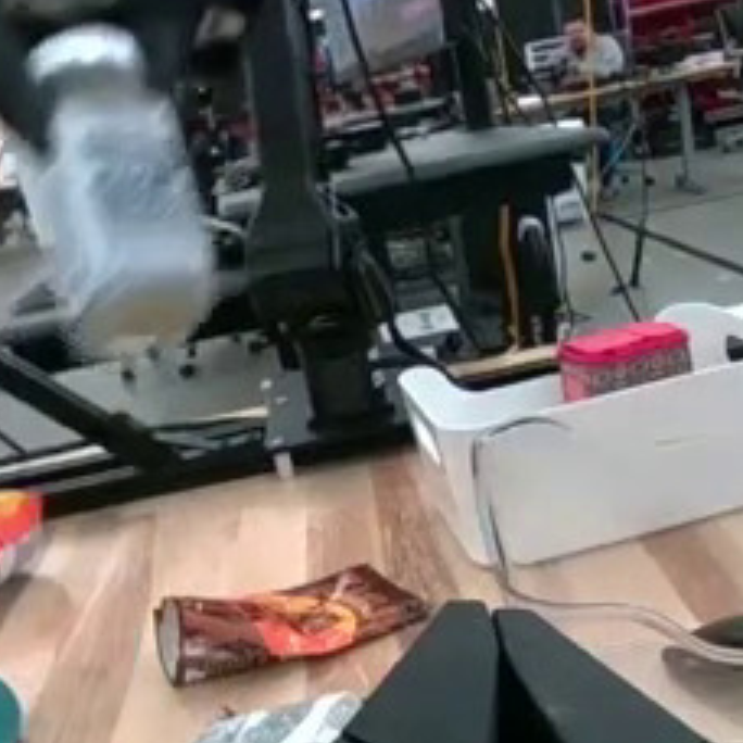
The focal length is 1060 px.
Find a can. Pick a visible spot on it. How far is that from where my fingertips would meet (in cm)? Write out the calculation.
Where the fingertips would meet: at (498, 652), depth ≈ 10.9 cm
Can: at (118, 190), depth ≈ 36.2 cm
Forward = object depth − fingertip depth = 36.2 − 10.9 = 25.3 cm
Right of the fingertips ≈ -10.6 cm
Down from the fingertips ≈ -11.5 cm
Distance = √(forward² + right² + down²) = √(25.3² + (-10.6)² + (-11.5)²) = 29.7 cm
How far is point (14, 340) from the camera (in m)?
1.202
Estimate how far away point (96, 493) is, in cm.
76.6
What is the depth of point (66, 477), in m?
0.800
